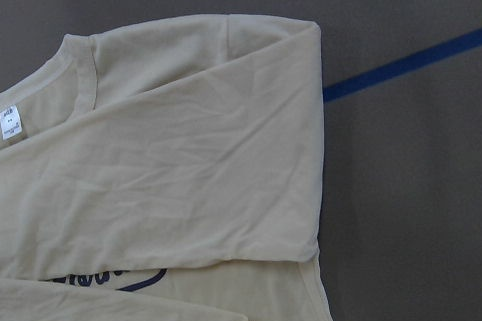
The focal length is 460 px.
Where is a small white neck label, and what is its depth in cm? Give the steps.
Pixel: (10, 120)
Edges: (8, 108), (12, 136)
Size in pixels = √((12 - 8)² + (136 - 108)²) = 28 px
Actual size ≈ 2.5 cm
Depth = focal length · actual size / size in pixels = 460 · 2.5 / 28 = 41.1 cm
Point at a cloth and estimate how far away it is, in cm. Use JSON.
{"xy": [166, 150], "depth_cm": 35.7}
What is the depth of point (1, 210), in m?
0.408
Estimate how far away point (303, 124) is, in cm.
31.6
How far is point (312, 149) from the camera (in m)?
0.316
